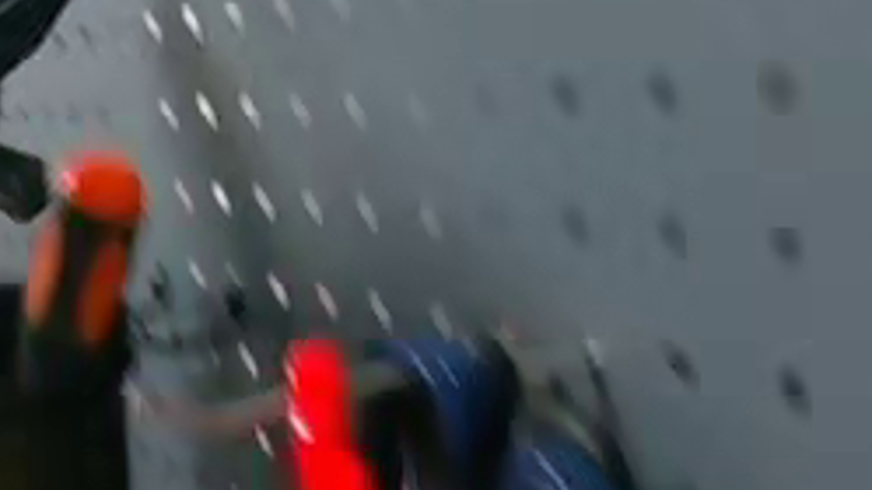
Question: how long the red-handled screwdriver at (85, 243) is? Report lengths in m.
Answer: That's around 0.061 m.

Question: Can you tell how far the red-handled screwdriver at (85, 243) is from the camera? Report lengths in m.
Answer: Looks like 0.344 m.

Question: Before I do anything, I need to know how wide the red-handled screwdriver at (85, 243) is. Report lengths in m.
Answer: Just about 0.025 m.

